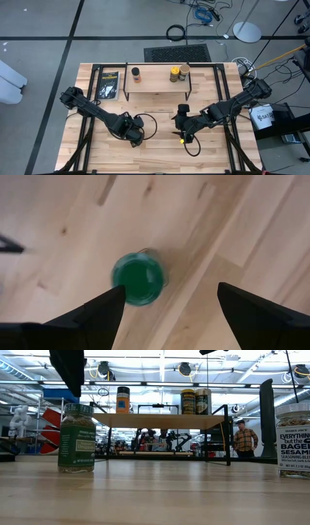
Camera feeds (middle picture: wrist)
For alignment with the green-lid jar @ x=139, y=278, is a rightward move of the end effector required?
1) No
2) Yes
1
